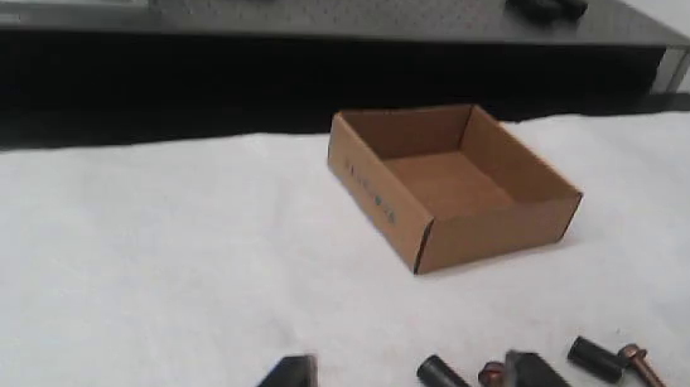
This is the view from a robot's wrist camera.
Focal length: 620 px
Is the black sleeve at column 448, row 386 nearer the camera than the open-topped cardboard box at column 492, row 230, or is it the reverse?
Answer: black sleeve
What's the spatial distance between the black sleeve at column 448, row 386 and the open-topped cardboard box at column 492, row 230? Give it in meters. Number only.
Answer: 0.14
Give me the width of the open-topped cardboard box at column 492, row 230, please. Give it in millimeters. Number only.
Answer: 177
